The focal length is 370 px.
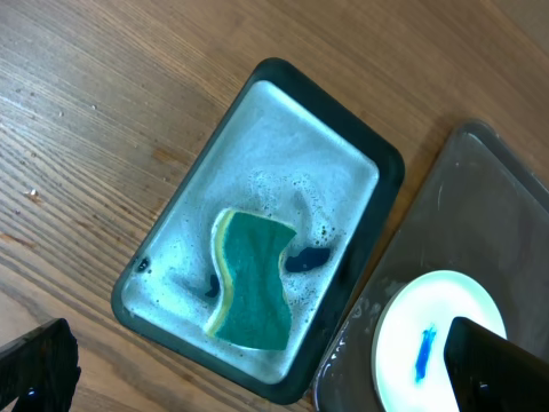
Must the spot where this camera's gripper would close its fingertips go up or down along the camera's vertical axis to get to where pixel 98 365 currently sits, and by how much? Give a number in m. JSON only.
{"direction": "down", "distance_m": 0.096}

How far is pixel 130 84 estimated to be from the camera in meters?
0.330

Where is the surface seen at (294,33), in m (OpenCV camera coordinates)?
(0.021, -0.187, 0.403)

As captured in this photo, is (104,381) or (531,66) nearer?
(104,381)

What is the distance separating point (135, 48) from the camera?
1.101 ft

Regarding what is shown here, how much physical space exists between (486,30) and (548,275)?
346 mm

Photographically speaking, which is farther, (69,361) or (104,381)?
(104,381)

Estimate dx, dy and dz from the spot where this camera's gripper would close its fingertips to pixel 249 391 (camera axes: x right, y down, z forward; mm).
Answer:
(-19, 138, 246)

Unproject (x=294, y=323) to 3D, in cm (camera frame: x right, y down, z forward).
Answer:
(1.9, 11.3, 36.0)

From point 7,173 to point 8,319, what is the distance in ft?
0.375

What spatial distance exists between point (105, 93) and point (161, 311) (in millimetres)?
197

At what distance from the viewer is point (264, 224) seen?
33.5 cm

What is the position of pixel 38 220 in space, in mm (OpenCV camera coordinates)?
(-190, 12, 290)

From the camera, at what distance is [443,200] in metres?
0.452

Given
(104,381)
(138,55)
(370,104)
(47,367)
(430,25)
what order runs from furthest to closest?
(430,25)
(370,104)
(138,55)
(104,381)
(47,367)

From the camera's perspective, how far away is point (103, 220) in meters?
0.308

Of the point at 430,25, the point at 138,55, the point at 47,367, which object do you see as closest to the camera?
the point at 47,367

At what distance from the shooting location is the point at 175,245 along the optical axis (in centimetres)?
32.7

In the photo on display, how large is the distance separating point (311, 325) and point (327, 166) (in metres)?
0.163

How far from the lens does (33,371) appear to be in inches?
3.05

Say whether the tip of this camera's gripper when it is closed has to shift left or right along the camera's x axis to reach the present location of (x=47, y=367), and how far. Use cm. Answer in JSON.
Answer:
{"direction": "left", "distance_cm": 4.7}

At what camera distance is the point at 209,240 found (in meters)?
0.339

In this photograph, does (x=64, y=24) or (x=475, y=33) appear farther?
(x=475, y=33)

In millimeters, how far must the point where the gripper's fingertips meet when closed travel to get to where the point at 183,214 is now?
252

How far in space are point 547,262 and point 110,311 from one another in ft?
1.789

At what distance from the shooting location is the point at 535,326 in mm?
487

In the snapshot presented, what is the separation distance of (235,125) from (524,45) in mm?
472
